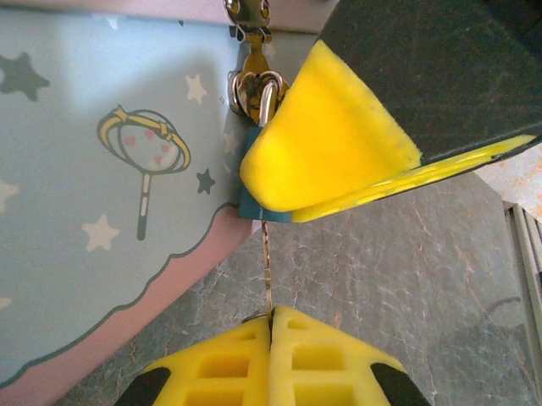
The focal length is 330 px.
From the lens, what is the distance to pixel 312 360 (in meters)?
0.071

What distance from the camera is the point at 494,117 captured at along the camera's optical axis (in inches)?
2.51

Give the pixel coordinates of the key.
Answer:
(268, 271)

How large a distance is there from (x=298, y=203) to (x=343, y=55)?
3.3cm

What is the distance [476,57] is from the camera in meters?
0.064

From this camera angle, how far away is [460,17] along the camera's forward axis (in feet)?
0.213

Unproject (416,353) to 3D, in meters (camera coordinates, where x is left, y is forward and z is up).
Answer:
(-0.108, 0.239, -0.108)

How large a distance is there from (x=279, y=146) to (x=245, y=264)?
0.473ft

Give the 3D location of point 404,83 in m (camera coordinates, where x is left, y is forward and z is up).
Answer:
(-0.027, 0.066, 0.024)

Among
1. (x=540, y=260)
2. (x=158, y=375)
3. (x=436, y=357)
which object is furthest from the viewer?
(x=540, y=260)

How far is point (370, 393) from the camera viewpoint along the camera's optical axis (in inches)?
2.17

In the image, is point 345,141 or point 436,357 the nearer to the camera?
point 345,141

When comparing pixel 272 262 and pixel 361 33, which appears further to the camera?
pixel 272 262

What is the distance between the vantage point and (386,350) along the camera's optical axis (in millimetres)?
226

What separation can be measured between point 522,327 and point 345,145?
39.8cm

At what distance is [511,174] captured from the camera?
630 mm

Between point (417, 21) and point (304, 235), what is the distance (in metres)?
0.200

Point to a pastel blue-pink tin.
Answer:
(101,169)

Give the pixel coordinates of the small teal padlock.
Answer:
[251,205]

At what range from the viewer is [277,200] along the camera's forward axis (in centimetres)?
7.9
